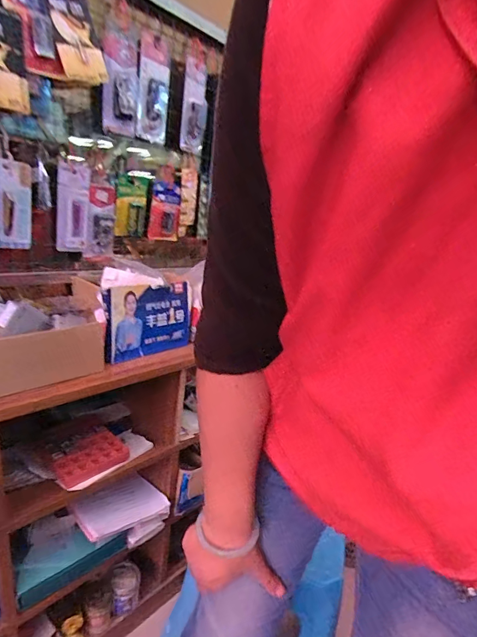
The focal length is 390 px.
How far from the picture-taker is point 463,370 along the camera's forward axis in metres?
0.156

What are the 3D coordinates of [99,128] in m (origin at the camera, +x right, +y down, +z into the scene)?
(-0.249, -0.325, 0.713)

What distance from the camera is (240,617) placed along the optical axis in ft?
1.552

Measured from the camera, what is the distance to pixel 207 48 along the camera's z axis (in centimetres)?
87.9

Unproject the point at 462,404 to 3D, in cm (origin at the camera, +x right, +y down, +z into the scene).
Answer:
(8.6, 3.5, 15.7)

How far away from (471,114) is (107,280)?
686 millimetres

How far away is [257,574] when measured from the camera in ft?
1.502

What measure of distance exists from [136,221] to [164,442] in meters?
0.487

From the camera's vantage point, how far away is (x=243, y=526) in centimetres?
42.9

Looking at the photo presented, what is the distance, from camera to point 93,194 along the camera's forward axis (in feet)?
2.385

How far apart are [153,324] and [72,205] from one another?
25.7 centimetres

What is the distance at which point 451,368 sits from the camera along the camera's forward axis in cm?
15.9

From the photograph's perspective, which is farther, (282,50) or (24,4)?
(24,4)

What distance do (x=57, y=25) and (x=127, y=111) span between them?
15.7cm

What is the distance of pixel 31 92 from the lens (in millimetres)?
591

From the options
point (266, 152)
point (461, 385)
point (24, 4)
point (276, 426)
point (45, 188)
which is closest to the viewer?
point (461, 385)

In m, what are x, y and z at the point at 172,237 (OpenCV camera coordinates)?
(-0.159, -0.179, 0.929)

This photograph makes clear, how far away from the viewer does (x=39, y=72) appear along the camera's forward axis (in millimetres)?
587

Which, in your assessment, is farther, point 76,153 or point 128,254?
point 128,254

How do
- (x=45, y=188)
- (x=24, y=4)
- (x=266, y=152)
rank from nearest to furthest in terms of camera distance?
1. (x=266, y=152)
2. (x=24, y=4)
3. (x=45, y=188)

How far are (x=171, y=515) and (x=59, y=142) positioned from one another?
846 mm

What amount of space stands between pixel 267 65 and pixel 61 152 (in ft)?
2.081
